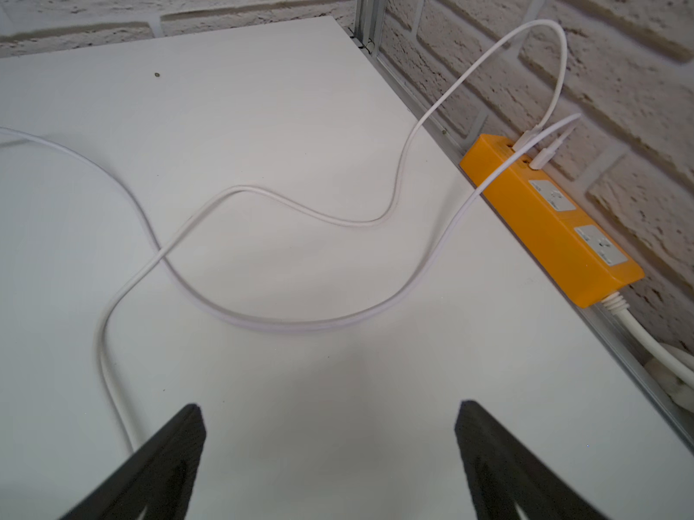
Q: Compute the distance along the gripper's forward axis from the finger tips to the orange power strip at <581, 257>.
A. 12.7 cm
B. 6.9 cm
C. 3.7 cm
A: A
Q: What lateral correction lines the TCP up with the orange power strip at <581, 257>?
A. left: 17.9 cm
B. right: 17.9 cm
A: B
